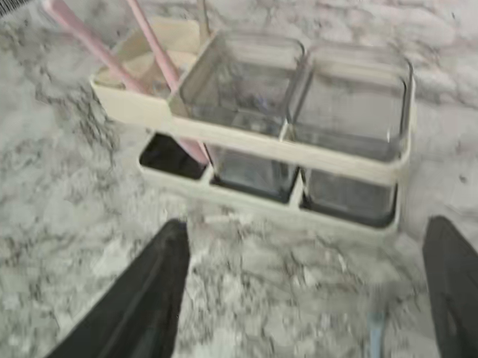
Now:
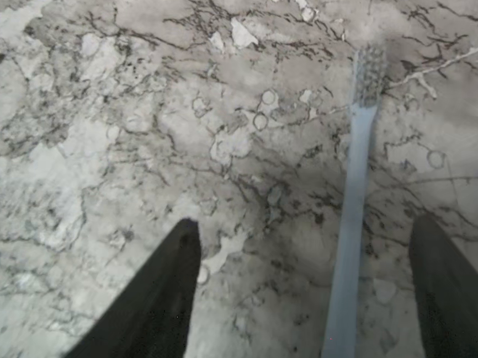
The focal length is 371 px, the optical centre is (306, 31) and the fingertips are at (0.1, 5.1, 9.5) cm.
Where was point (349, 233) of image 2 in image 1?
out of view
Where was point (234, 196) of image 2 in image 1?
out of view
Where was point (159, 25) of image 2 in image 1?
[264, 270]
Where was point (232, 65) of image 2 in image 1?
[304, 297]
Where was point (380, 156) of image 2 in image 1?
out of view
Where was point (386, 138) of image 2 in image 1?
[389, 346]
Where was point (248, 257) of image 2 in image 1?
out of view
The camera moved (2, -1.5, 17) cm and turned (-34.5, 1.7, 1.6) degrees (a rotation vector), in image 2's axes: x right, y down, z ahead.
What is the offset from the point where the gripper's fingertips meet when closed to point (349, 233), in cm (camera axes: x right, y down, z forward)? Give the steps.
Same point in image 1: out of view, so can't triangulate
Depth ≈ 11.7 cm
Right of the camera ≈ 1.4 cm
Down from the camera ≈ 5.9 cm
Offset = (right, down, depth) - fingertips = (1.4, 5.9, 11.7) - (0.1, 5.1, 9.5) = (1.3, 0.8, 2.2) cm
If I closed now, would that point be between the fingertips? no
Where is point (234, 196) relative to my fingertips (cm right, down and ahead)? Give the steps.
Same point in image 1: out of view, so can't triangulate
Depth ≈ 12.3 cm
Right of the camera ≈ -2.4 cm
Down from the camera ≈ 5.1 cm
Offset = (right, down, depth) - fingertips = (-2.4, 5.1, 12.3) - (0.1, 5.1, 9.5) = (-2.5, 0.0, 2.8) cm
If I closed now, would that point be between the fingertips? no
